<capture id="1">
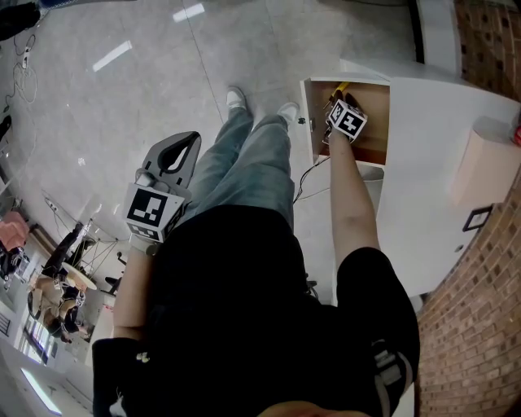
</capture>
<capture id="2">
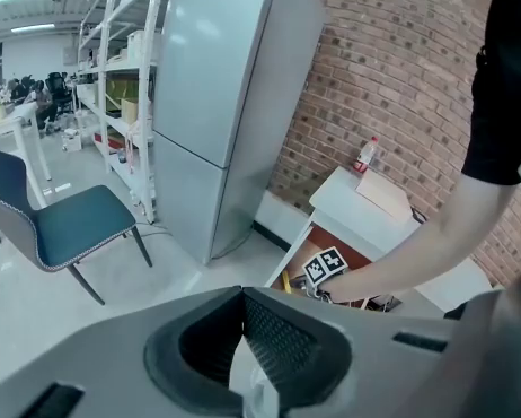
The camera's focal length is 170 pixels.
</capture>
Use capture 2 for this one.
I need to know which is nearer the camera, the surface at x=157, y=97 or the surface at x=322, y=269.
the surface at x=322, y=269
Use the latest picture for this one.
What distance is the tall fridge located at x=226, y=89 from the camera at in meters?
0.467 metres
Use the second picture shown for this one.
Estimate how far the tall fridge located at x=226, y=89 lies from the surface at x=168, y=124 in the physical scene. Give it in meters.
0.367 metres
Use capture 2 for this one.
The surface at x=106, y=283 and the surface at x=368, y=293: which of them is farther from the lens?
the surface at x=106, y=283
